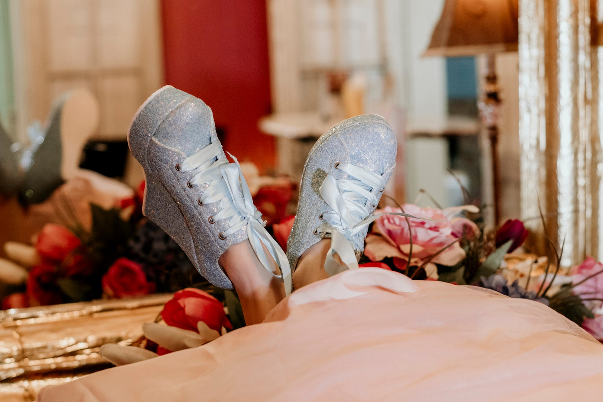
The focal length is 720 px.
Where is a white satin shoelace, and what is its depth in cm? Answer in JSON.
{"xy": [234, 204], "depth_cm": 83.2}
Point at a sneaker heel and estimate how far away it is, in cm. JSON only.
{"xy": [166, 215], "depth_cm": 88.0}
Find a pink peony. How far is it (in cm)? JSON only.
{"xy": [421, 236], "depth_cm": 77.9}
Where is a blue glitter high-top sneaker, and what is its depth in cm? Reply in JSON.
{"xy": [196, 185], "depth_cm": 82.7}
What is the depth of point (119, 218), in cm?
109.2
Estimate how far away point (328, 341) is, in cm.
64.5
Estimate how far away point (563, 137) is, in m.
1.270
